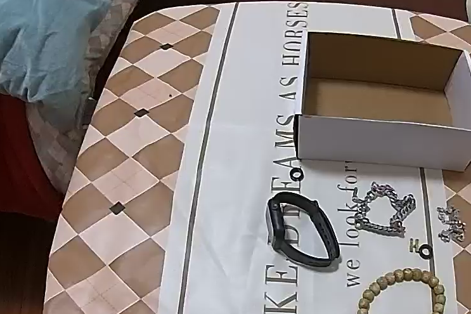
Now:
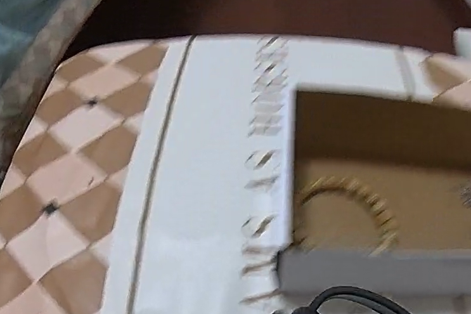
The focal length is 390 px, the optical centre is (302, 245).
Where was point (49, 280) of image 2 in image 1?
[141, 154]
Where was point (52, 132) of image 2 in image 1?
[137, 66]
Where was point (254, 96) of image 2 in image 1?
[286, 41]
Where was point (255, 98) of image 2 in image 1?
[287, 42]
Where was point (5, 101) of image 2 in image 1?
[91, 46]
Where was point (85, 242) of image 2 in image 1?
[168, 131]
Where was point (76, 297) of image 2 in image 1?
[161, 163]
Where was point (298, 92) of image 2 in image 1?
[310, 32]
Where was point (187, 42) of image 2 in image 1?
[234, 5]
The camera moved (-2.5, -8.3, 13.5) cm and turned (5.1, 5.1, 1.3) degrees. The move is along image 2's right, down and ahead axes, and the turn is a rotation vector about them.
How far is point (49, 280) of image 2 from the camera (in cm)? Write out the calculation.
Match in image 1: (141, 154)
Lens distortion: too large to triangulate
Depth ≈ 23.6 cm
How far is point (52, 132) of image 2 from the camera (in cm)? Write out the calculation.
Match in image 1: (137, 66)
Lens distortion: too large to triangulate
Depth ≈ 29.3 cm
